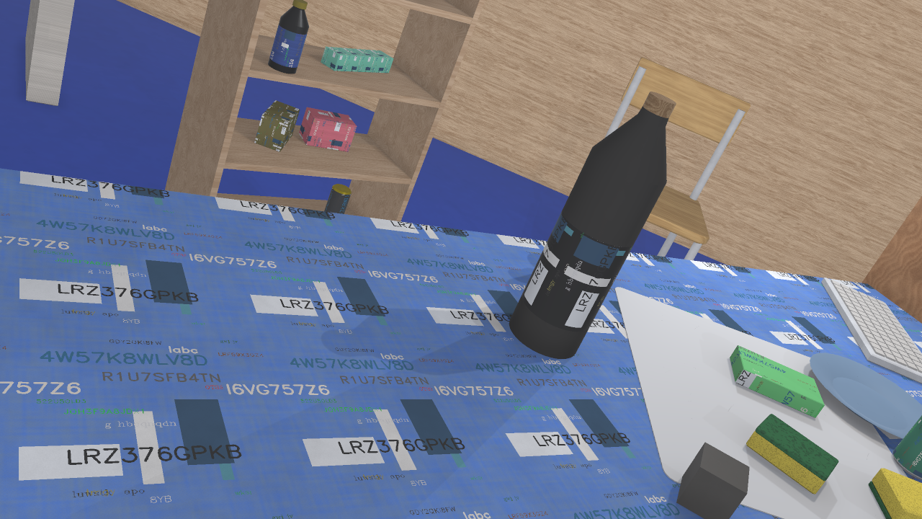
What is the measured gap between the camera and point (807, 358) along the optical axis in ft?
3.945

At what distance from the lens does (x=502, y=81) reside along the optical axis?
379.5 centimetres

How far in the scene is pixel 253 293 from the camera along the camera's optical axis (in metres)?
0.813

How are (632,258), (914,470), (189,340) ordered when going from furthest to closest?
(632,258) → (914,470) → (189,340)

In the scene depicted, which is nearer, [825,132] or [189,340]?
[189,340]

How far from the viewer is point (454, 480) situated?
26.91 inches

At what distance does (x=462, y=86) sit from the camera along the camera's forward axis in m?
3.838

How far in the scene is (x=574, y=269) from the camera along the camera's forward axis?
2.869ft

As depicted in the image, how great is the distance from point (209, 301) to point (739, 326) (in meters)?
0.803

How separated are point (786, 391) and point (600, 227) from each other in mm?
385

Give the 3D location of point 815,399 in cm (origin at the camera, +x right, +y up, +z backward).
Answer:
(45.7, -18.1, -103.3)

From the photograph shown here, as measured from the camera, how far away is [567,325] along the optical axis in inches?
35.59

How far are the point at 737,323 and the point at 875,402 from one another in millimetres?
216

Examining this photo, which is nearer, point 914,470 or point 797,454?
point 797,454

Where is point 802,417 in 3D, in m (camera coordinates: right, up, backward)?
(0.437, -0.203, -1.026)

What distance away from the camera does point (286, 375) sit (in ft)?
2.363

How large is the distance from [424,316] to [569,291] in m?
0.164
